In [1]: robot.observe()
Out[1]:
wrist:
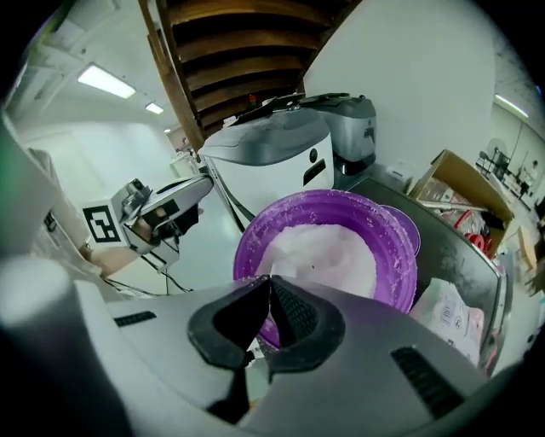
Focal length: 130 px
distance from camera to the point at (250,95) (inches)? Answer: Approx. 39.5 inches
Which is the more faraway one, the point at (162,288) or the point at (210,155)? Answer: The point at (162,288)
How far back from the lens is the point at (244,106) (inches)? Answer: Approx. 49.4 inches
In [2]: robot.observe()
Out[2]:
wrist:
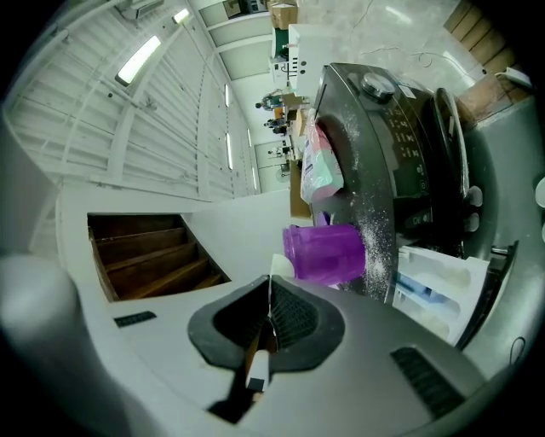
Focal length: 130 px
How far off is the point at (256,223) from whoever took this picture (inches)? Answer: Approx. 67.4 inches
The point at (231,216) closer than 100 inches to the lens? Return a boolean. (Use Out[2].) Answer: True
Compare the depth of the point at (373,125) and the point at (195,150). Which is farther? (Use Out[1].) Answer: The point at (195,150)
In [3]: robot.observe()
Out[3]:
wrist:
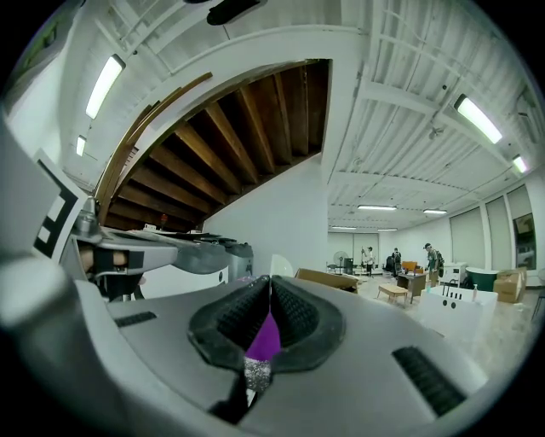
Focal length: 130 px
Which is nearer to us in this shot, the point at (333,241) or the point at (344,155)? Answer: The point at (344,155)
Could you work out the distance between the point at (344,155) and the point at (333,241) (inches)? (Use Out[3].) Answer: Approx. 138.4 inches
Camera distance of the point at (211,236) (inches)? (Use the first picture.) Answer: Approx. 66.8 inches
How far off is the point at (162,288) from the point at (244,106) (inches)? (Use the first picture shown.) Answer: Approx. 91.2 inches
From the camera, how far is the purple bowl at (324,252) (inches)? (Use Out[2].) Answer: Approx. 9.2 inches
